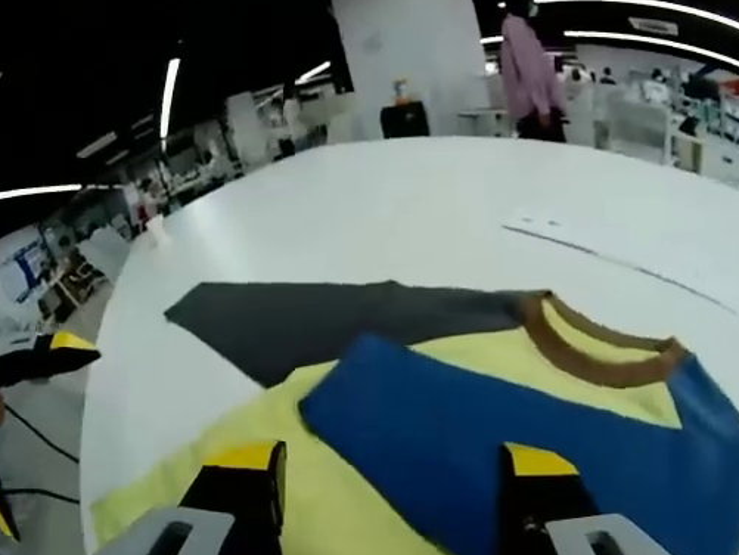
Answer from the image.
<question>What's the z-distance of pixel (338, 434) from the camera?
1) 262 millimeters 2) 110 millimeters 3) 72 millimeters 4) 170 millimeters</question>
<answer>4)</answer>
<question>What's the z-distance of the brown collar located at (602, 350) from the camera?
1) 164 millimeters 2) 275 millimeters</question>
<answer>1)</answer>
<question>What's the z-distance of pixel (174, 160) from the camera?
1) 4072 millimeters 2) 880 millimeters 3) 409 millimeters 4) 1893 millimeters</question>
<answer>1)</answer>
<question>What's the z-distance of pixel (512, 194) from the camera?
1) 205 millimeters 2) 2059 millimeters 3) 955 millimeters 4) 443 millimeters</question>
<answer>4)</answer>
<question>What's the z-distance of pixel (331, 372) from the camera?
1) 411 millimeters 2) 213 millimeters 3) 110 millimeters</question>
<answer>2)</answer>
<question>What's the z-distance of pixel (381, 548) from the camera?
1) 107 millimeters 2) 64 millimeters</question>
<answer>1)</answer>
